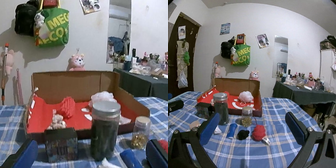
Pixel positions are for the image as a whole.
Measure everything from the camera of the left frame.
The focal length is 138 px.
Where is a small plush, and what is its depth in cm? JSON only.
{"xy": [58, 123], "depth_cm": 37.8}
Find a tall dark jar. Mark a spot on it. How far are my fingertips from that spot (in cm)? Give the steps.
Where the fingertips would meet: pixel (90, 137), depth ≈ 13.1 cm
Tall dark jar: pixel (105, 132), depth ≈ 26.2 cm
Forward = object depth − fingertip depth = 26.2 − 13.1 = 13.1 cm
Right of the fingertips ≈ 2.9 cm
Down from the fingertips ≈ 2.5 cm
Total distance = √(forward² + right² + down²) = √(13.1² + 2.9² + 2.5²) = 13.6 cm
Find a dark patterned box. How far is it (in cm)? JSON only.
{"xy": [60, 145], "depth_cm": 26.2}
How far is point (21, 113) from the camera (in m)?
0.468
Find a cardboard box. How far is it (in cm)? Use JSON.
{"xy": [70, 81], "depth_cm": 54.7}
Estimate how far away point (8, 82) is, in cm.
125.4
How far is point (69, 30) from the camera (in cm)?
125.7
